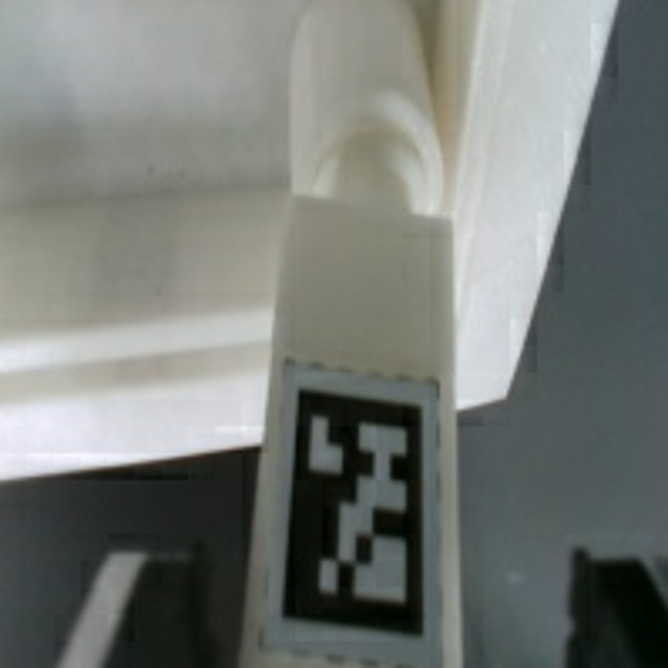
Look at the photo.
How far does the camera sit from the spot at 58,290 in meters?
roughly 0.136 m

Depth to the spot at 485,451, please. Measure in meters.
roughly 0.230 m

Would you say the spot at 146,317 lies more than 0.06 m from where the camera is?
yes

Estimate the depth separation of the spot at 501,592 relative to the spot at 350,538. Measure in meters.
roughly 0.223 m

which is deeper the spot at 337,451 or the spot at 243,149
the spot at 243,149

Measure the straight-line distance from the spot at 501,592 to the spot at 243,149. Measure in meters.
roughly 0.233 m

